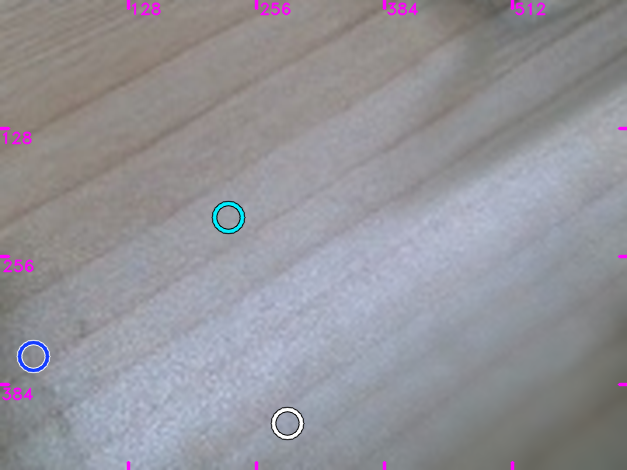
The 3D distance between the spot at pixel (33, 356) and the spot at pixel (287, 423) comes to 34mm.
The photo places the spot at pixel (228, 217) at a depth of 107mm.
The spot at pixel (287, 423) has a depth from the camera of 97mm.
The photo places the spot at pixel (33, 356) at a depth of 97mm.
